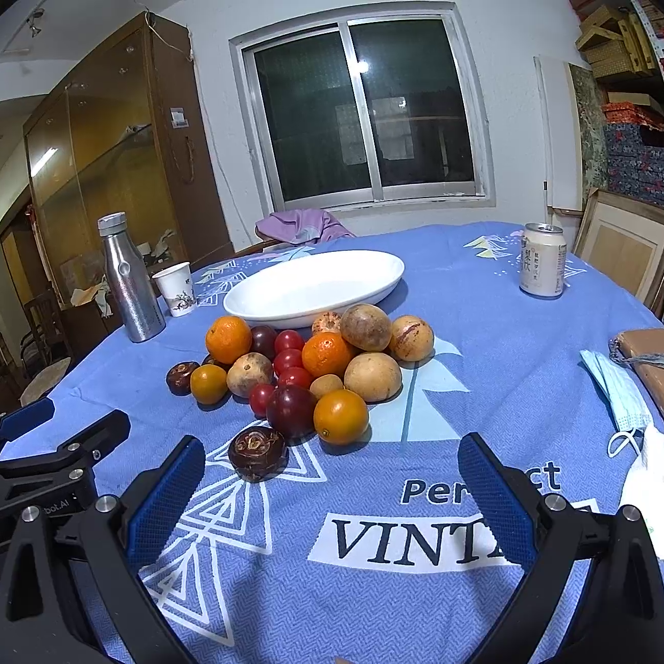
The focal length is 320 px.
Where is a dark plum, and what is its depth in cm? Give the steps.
Pixel: (291, 405)
Endpoints: (288, 440), (292, 385)
Span in the image = sqrt((292 - 288)^2 + (440 - 385)^2) = 55 px
Physical span: about 4.0 cm
Distance = focal length * physical span / span in the image = 320 * 4.0 / 55 = 23.3 cm
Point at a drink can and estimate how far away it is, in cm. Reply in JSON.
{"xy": [542, 261], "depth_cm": 31.6}
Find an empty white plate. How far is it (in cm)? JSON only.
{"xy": [316, 291], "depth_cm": 46.1}
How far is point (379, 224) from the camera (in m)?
1.450
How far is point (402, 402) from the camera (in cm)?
24.0
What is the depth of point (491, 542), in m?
0.125
